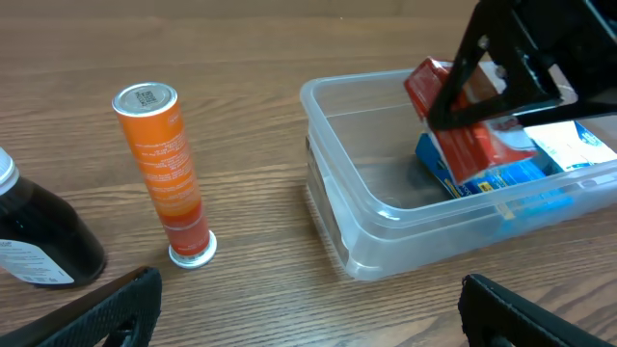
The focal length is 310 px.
### Using the usual image convention with the origin at the top-left corner, which has a greater row index: the tube located at (x=164, y=168) or the bottle located at (x=39, y=241)?
the bottle

### Which side of the image centre is crowded by the tube located at (x=164, y=168), right or left?
left

### In a horizontally flipped copy of this photo, is the tube located at (x=164, y=168) to the right or left of the bottle located at (x=39, y=241)?
left

### If an object sitting exactly at the photo's centre swapped places with the bottle located at (x=39, y=241), which way would that object move, right or left?
left

### If a scanner read this picture from top to bottom, which of the tube located at (x=164, y=168) or the bottle located at (x=39, y=241) would get scanned last?
the bottle

